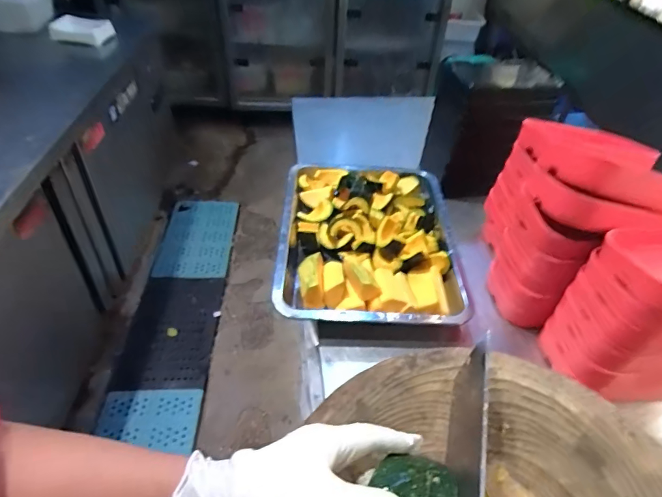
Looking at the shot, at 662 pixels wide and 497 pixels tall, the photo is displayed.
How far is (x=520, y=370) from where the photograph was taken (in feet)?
1.484

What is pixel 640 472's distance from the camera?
384 millimetres

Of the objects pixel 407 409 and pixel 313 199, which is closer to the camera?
pixel 407 409

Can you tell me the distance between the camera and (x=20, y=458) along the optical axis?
0.293 meters

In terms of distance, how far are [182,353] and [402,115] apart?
1.022 m

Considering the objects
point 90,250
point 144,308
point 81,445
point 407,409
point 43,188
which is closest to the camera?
point 81,445

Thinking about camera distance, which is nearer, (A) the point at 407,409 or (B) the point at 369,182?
(A) the point at 407,409

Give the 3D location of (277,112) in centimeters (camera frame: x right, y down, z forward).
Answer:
(-29.1, -74.9, 235.0)

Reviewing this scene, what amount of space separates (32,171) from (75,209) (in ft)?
0.803

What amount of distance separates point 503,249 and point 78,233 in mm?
1080

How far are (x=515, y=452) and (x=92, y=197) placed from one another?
1.265 m

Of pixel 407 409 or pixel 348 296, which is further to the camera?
pixel 348 296

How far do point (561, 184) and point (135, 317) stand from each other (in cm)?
139.3

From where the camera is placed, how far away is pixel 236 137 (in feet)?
8.073

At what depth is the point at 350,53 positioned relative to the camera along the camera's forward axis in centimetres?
236.2

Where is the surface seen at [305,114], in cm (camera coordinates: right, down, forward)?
(-7.1, -37.6, 119.6)

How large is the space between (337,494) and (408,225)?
503mm

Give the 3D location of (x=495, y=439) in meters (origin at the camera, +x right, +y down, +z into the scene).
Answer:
(0.157, 0.181, 0.402)

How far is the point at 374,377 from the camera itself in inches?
17.13

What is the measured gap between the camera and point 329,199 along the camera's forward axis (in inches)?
30.48

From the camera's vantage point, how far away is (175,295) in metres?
1.601

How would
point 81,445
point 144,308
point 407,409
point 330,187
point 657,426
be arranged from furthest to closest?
point 144,308 → point 330,187 → point 657,426 → point 407,409 → point 81,445

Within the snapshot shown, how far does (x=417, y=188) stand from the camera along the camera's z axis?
802 mm
